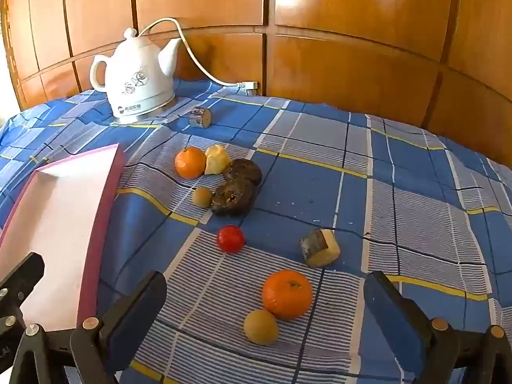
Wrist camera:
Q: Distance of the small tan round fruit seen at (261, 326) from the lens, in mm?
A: Roughly 156 mm from the viewpoint.
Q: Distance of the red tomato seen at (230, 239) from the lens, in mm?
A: Roughly 214 mm from the viewpoint.
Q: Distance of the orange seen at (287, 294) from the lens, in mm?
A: Roughly 165 mm from the viewpoint.
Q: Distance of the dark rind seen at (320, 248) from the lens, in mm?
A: Roughly 199 mm from the viewpoint.
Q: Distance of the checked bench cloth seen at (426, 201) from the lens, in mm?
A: Roughly 285 mm from the viewpoint.
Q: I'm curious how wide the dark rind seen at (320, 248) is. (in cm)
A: I'd put it at 3.3 cm.
